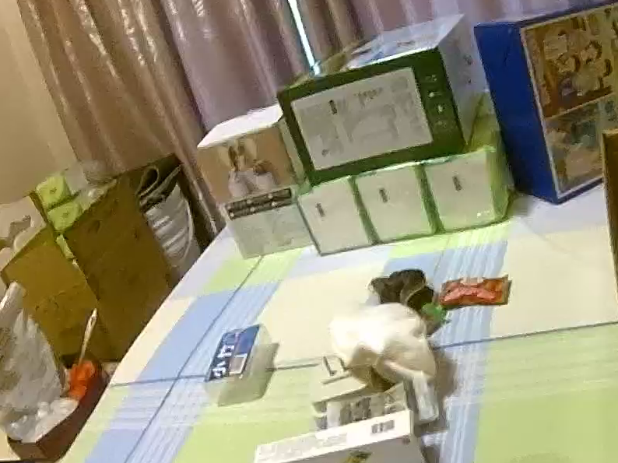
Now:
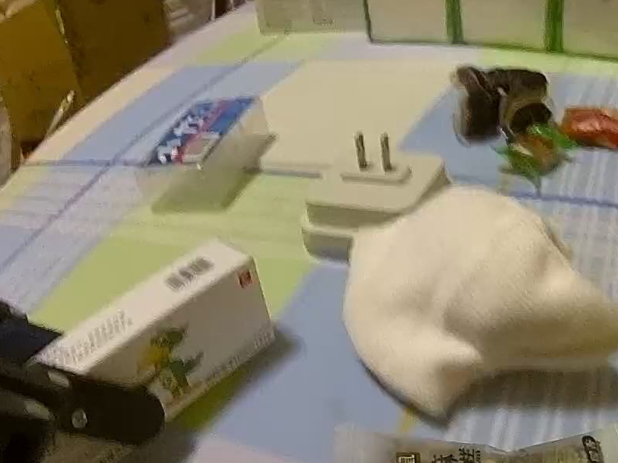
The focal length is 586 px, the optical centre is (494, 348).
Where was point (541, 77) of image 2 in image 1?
[420, 273]
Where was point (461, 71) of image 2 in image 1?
[374, 282]
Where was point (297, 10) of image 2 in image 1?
[265, 238]
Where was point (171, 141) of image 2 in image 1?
[219, 362]
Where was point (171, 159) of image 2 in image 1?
[223, 374]
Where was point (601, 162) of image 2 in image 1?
[464, 316]
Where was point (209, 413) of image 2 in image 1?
out of view
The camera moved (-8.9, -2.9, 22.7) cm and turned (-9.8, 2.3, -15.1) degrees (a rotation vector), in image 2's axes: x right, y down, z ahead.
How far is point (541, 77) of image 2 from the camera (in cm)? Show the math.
Match in image 1: (420, 273)
Lens distortion: too large to triangulate
Depth ≈ 32.1 cm
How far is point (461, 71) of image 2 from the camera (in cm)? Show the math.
Match in image 1: (374, 282)
Lens distortion: too large to triangulate
Depth ≈ 31.8 cm
